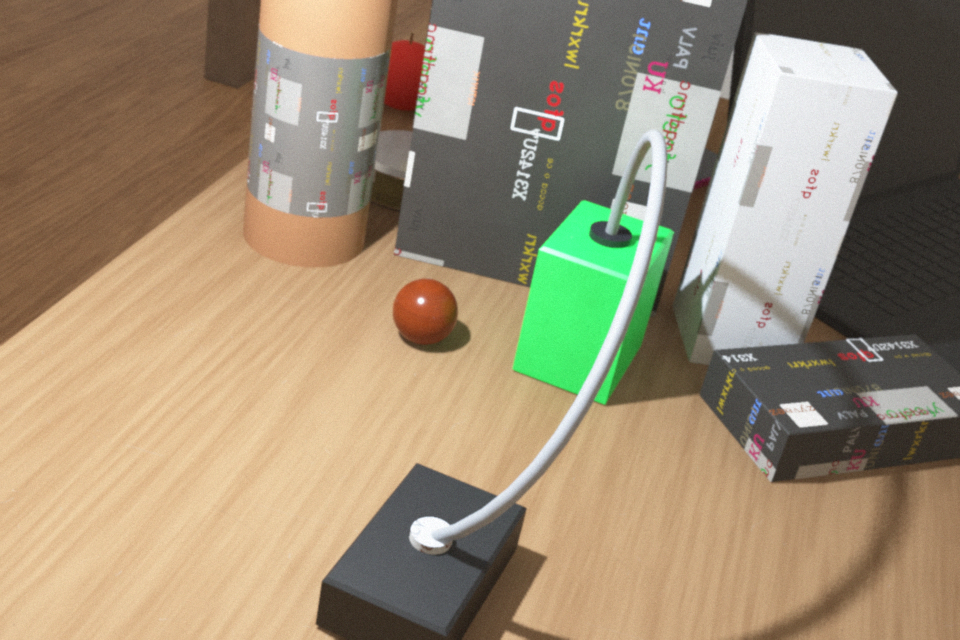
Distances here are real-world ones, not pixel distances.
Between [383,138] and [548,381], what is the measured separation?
294 millimetres

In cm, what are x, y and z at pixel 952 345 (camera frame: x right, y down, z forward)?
(34.7, 1.9, 90.3)

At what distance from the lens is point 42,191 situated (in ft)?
8.155

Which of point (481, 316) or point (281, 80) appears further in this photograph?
point (481, 316)

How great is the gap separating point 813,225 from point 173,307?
1.358ft

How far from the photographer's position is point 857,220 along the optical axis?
1.064 meters

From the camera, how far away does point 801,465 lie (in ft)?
2.439

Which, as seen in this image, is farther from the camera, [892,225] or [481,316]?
[892,225]

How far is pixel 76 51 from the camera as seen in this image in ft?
10.212

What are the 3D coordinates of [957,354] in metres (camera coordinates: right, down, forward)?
(0.346, 0.025, 0.892)

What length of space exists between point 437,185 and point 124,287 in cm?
22.3

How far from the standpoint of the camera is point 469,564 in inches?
23.26

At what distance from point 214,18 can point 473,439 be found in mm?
2508

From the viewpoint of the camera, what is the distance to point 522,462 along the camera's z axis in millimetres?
718

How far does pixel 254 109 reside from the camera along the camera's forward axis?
82.9 cm

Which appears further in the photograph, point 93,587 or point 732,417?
point 732,417

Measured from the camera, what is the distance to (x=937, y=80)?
1113mm
